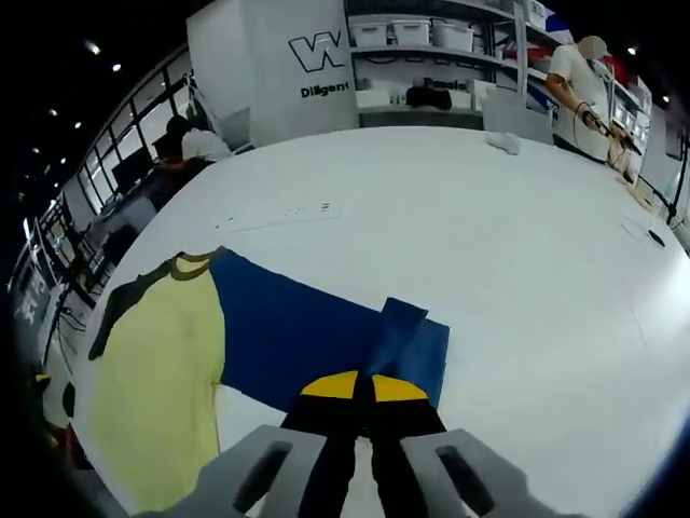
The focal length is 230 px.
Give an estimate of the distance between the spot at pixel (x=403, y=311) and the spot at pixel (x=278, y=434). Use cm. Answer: 11.1 cm
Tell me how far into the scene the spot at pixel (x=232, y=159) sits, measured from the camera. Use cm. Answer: 78.6 cm
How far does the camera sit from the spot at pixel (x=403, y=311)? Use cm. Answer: 14.7 cm
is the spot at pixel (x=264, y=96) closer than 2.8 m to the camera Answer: Yes
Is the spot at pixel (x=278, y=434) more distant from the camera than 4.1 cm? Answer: Yes
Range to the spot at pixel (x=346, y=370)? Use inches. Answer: 7.3 in
